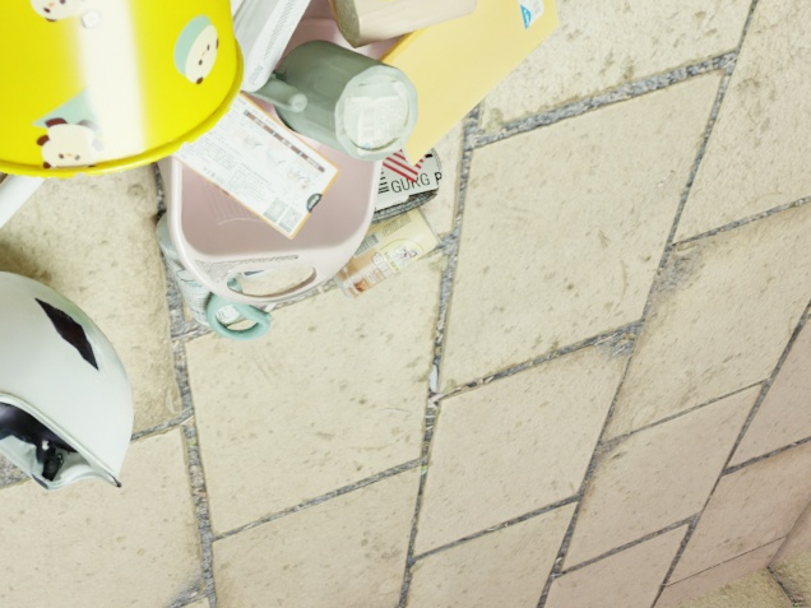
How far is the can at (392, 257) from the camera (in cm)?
123.9
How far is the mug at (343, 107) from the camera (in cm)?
94.9
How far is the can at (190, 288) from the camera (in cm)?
115.0
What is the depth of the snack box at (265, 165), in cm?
97.6
